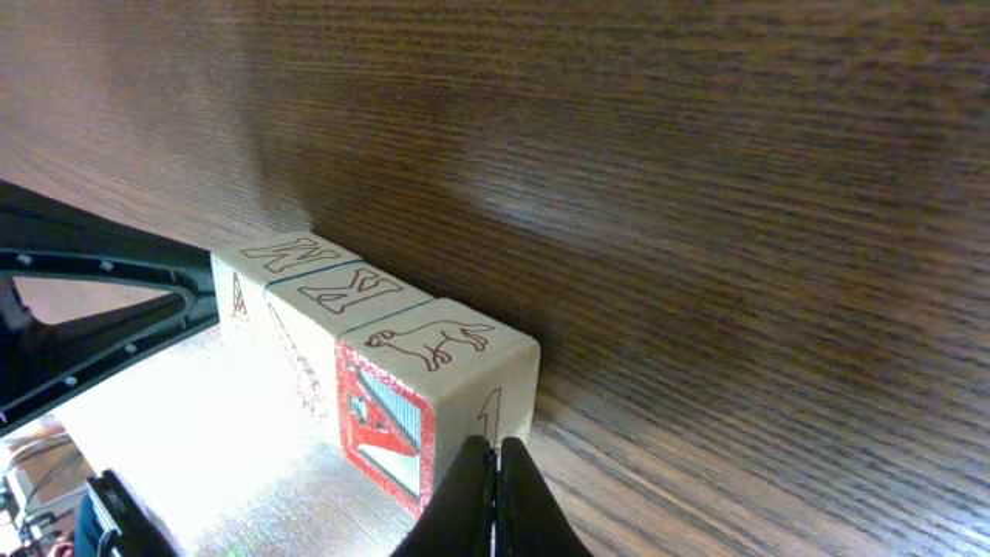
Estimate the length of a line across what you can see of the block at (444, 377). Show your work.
Physical span ≈ 4.4 cm
Edges: (345, 448), (513, 330)
Span in pixels = √((513 - 345)² + (448 - 330)²) = 205 px
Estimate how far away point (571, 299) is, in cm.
10.2
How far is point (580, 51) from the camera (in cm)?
8.8
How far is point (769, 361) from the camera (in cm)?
8.1
